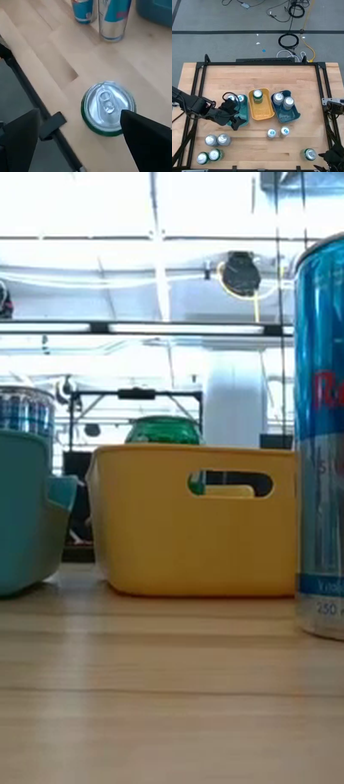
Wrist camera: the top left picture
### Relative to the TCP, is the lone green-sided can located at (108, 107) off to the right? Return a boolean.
true

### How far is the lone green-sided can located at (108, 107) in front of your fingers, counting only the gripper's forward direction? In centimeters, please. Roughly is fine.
5

